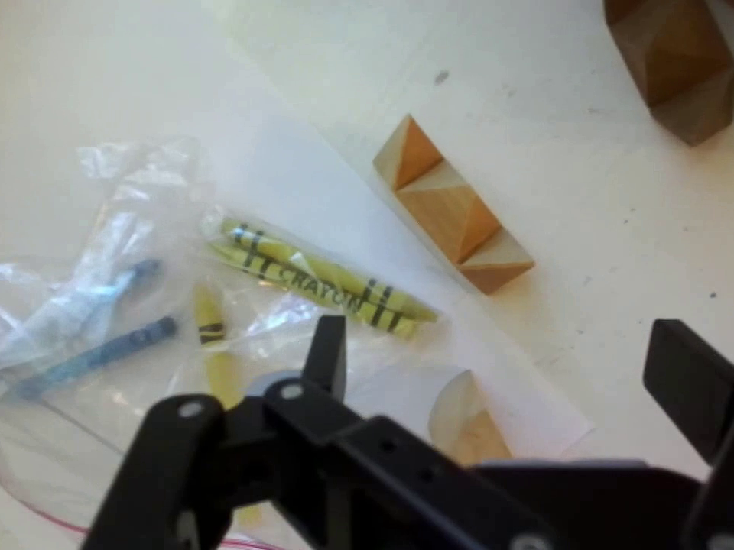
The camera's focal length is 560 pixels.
I want to know how far the white paper sheet at pixel (530, 389) is from the faceted wooden block at pixel (453, 210). Use inches. Reply in plain English. Answer: I'd say 2.9 inches.
Give me the difference in range between the spot at pixel (146, 377) and the faceted wooden block at pixel (453, 210), the first being farther. Use inches. Reply in plain English. Answer: 2.0 inches.
Give me the range from the camera to the spot at pixel (391, 298). Use inches. Reply in plain English. Answer: 7.8 inches, roughly.
How far is the white paper sheet at pixel (530, 389) from where the picture was taken, in inches? Reply in plain English. Answer: Looks like 7.9 inches.
Between the spot at pixel (516, 124) and the spot at pixel (359, 316), how far is it, in inches? Reply in plain English. Answer: They're about 3.5 inches apart.
If you measured from the camera, would the spot at pixel (193, 205) or the spot at pixel (398, 476) be closer? Reply in plain English. Answer: The spot at pixel (398, 476) is the nearer one.
depth of the spot at pixel (551, 25)
Use inches. Reply in plain English. Answer: About 7.4 inches from the camera.
Estimate how far from the lens the spot at pixel (516, 124) is. Use inches. Reply in plain English. Answer: About 7.6 inches.
